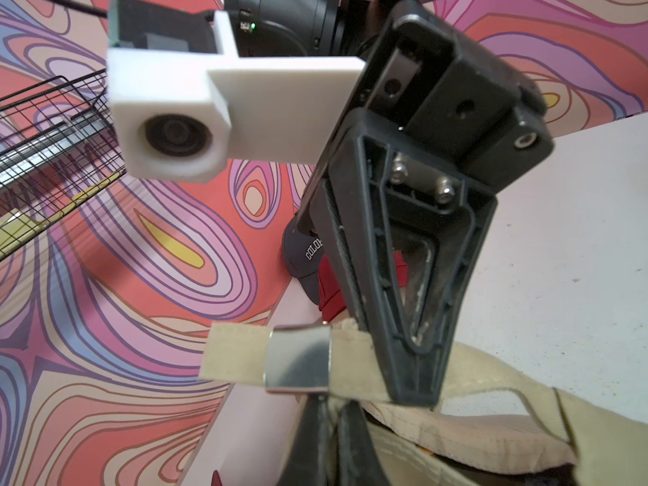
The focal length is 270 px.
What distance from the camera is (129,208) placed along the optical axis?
0.48 metres

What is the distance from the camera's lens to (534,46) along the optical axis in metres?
0.48

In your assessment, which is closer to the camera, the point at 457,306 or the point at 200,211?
the point at 457,306

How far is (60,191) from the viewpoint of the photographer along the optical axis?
0.40 meters

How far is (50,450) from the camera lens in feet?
1.22

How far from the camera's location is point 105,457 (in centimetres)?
41.0

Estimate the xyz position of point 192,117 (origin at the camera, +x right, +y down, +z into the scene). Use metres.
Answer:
(-0.041, -0.037, 0.085)

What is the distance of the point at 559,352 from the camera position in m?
0.29

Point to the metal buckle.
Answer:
(299, 361)

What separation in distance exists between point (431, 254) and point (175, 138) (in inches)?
3.92

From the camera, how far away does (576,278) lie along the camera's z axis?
1.062ft

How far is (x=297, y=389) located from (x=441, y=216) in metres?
0.08

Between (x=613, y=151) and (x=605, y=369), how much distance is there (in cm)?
34.5

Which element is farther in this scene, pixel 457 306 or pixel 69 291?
pixel 69 291

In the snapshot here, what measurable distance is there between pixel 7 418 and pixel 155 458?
0.667 ft

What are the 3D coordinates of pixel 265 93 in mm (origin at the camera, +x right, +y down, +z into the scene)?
(-21, -50, 97)

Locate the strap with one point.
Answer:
[233,352]

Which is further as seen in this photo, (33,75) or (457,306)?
(33,75)

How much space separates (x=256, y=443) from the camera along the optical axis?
0.42m
